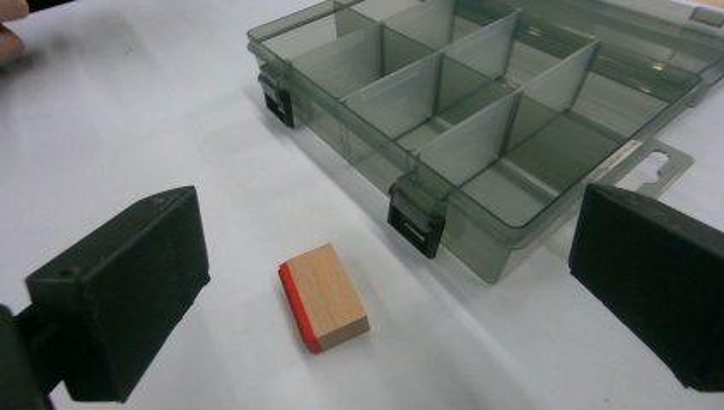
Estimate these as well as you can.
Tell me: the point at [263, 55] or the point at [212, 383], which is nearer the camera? The point at [212, 383].
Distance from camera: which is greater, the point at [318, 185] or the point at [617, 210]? It's the point at [318, 185].
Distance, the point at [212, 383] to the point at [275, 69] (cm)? I'd say 15 cm.
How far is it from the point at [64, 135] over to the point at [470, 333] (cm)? Around 27 cm, point to point.
